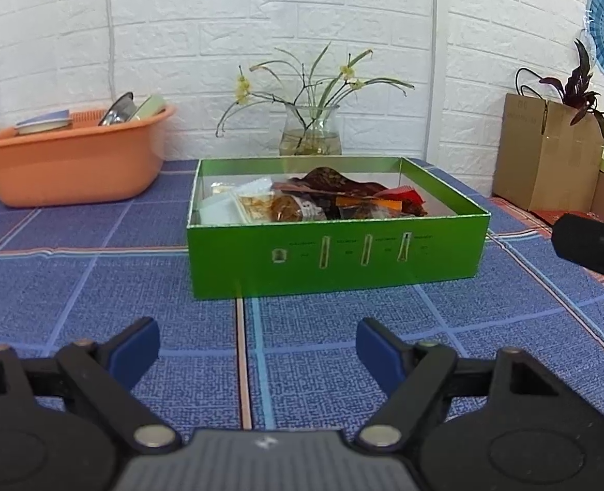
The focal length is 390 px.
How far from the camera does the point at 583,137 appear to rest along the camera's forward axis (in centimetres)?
69.9

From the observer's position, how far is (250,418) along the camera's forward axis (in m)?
0.215

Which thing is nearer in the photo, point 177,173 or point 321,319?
point 321,319

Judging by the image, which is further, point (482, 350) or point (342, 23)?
point (342, 23)

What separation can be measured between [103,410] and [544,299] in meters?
0.399

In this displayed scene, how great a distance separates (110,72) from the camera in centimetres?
63.7

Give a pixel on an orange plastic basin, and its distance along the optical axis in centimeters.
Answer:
(76, 162), 46.0 centimeters

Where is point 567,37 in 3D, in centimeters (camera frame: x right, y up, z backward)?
(73.0, 54.0, -73.7)

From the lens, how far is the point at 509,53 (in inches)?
29.30

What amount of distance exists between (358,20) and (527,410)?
2.569 feet

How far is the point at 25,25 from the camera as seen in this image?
1.779 ft

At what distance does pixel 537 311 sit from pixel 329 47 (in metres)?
0.612

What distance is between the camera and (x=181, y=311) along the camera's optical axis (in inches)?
12.06

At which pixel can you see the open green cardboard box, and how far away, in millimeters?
[338, 260], 327 millimeters

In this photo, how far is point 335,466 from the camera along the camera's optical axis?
0.177 feet

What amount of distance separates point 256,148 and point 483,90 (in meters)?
0.546

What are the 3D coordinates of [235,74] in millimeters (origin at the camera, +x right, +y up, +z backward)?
(-125, 332, -689)

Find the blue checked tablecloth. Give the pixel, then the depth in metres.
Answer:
(50, 289), 0.313 metres

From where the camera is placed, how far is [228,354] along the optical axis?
0.877ft

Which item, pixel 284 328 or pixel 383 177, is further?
pixel 383 177
